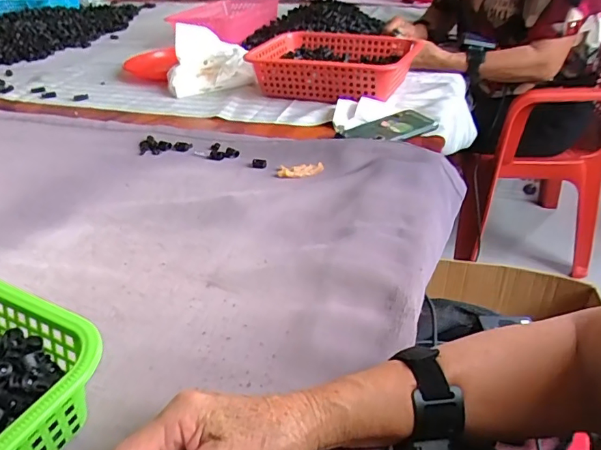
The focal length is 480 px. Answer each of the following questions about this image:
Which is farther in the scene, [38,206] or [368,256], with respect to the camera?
[38,206]

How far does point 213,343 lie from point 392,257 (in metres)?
0.203

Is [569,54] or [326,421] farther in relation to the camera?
[569,54]

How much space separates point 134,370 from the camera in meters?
0.398

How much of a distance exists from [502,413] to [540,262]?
129.2 cm

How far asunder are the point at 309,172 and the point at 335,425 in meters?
0.420

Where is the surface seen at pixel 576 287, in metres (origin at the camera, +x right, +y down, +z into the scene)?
(0.605, 0.137, 1.043)

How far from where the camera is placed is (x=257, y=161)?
0.694 m

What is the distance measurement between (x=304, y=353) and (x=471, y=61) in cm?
89.4

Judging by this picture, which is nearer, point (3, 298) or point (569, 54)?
point (3, 298)

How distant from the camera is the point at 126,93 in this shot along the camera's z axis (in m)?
1.027

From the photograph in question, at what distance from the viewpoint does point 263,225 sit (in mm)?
555

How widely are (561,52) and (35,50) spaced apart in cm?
141.0

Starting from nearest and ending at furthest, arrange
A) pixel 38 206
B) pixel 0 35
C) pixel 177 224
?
pixel 177 224, pixel 38 206, pixel 0 35

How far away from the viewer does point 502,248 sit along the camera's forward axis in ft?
4.871

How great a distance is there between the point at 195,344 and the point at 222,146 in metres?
0.402

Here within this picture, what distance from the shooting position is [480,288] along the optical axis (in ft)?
3.607

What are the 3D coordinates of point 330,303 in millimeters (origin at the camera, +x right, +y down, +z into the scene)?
(28, 74, 448)

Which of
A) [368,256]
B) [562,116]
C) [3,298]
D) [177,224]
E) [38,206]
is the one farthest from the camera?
[562,116]

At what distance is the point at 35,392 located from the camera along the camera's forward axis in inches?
12.78

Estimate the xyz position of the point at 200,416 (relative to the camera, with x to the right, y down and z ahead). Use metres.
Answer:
(-0.059, 0.113, 0.280)

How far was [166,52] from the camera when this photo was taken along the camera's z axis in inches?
46.55

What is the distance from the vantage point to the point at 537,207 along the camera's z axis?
5.776ft
